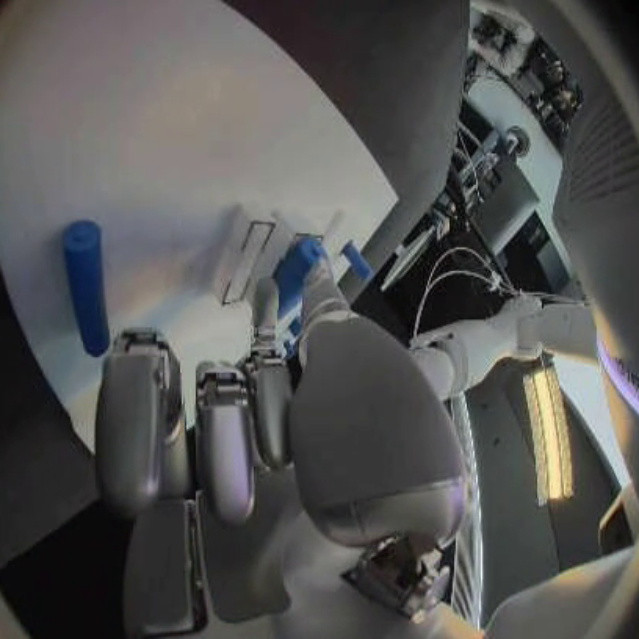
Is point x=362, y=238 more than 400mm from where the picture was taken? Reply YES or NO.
NO
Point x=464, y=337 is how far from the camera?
I'd estimate 343mm.
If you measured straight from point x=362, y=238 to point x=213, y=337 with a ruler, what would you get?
That's roughly 234mm.
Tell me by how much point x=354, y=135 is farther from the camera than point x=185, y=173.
It's 66mm deeper.
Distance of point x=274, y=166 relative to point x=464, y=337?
Roughly 389mm in a straight line.
